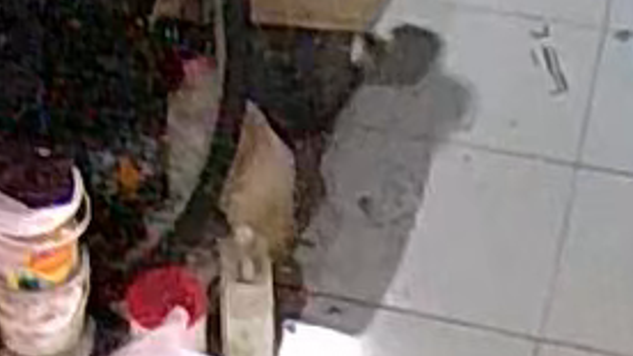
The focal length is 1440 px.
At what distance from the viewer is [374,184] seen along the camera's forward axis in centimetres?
237.9

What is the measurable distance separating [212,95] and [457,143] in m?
0.556

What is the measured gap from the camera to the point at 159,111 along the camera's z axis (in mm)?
2181

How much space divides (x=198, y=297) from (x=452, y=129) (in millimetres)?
768

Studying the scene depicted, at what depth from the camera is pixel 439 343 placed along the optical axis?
2.188 metres

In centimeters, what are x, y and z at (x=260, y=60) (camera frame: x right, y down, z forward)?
(-8.7, -18.1, 223.5)

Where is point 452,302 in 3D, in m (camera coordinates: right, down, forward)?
(0.212, 0.193, 2.230)

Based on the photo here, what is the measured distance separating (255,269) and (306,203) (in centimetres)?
31.3

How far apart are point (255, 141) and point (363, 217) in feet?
0.843

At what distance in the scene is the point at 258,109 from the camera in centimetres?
222.6

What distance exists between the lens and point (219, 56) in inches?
86.38

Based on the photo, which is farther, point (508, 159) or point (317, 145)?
point (508, 159)

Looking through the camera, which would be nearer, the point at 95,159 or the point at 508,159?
the point at 95,159

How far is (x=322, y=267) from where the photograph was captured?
222.7 centimetres

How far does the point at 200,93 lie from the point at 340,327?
418 millimetres

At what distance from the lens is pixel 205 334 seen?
2001 mm

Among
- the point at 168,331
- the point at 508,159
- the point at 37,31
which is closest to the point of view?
the point at 168,331

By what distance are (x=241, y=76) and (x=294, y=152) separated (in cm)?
14.8

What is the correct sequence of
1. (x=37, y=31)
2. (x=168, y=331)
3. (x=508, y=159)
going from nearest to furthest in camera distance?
(x=168, y=331) < (x=37, y=31) < (x=508, y=159)

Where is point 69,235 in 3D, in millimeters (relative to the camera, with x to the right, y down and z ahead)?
(-314, 73, 1822)

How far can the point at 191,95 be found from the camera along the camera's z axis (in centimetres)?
215.6

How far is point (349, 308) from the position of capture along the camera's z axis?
2.217 meters
